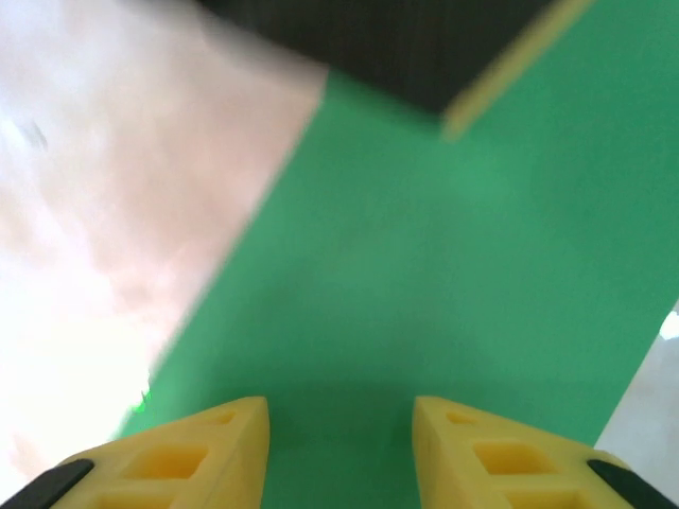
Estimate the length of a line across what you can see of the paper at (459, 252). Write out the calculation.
Physical span ≈ 9.6 cm
Endpoints: (294, 155), (641, 359)
Span in pixels = √((641 - 294)² + (359 - 155)²) = 403 px
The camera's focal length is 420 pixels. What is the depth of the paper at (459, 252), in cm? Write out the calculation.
Distance from the camera = focal length · physical span / span in pixels = 420 · 9.6 / 403 = 10.0 cm
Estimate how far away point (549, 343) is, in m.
0.098
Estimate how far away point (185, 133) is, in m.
0.102
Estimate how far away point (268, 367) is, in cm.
9.8
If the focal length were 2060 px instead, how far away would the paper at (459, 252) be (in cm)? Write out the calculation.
Distance from the camera = focal length · physical span / span in pixels = 2060 · 9.6 / 403 = 49.1 cm
